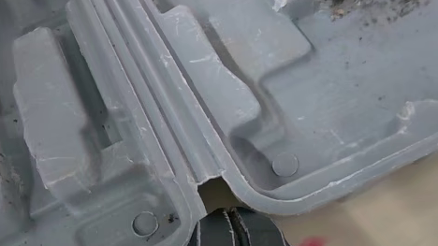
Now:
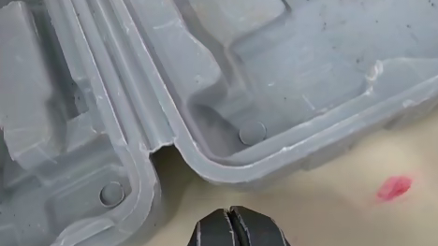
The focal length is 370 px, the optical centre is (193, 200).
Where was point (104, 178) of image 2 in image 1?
[136, 207]
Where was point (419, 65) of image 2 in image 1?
out of view
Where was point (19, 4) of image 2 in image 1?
[45, 30]
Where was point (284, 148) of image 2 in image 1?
[331, 182]
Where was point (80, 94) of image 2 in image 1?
[110, 122]
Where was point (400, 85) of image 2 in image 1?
[432, 126]
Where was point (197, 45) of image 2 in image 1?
[235, 80]
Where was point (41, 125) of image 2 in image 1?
[77, 154]
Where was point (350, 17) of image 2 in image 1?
[370, 58]
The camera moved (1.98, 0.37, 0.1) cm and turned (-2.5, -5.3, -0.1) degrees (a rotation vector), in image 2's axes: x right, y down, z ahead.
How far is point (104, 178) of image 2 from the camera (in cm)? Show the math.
In image 1: (136, 207)
Lens distortion: small
Corrected for the turn = (136, 207) rotated by (2.5, 5.3, 0.1) degrees = (171, 191)
Shift in x = 171 - 104 = 67 px
Pixels from centre = 171 - 193 = -22 px
Depth = (focal length * move right - pixels from centre * move ahead) / shift = (370 * 1.98 - (-22) * 0.1) / 67 = (732.6 - (-2.2)) / 67 = 734.8 / 67 = 11.0 cm
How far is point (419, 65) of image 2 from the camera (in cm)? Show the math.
In image 1: out of view, so can't triangulate
Estimated depth ≈ 8.0 cm
